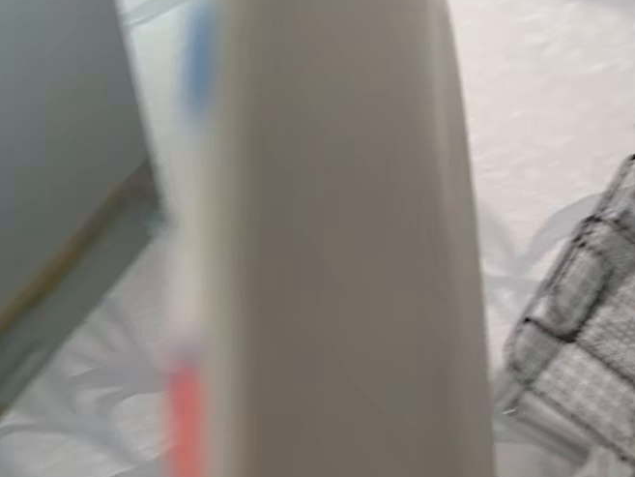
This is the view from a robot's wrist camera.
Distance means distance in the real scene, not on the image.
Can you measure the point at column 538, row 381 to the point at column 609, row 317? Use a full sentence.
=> The real-world distance between the point at column 538, row 381 and the point at column 609, row 317 is approximately 7.4 inches.
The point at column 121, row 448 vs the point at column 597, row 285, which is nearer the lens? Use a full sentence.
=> Between the point at column 597, row 285 and the point at column 121, row 448, the nearer to the camera turns out to be the point at column 597, row 285.
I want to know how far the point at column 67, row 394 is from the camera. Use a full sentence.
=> The point at column 67, row 394 is at a depth of 35.5 inches.
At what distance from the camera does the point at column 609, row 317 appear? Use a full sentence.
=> The point at column 609, row 317 sits 25.6 inches from the camera.
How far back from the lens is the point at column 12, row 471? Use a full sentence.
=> The z-distance from the camera to the point at column 12, row 471 is 33.6 inches.
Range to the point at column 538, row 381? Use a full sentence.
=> In this image, the depth of the point at column 538, row 381 is roughly 31.8 inches.
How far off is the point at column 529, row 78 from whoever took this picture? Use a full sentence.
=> The z-distance from the camera to the point at column 529, row 78 is 20.7 inches.
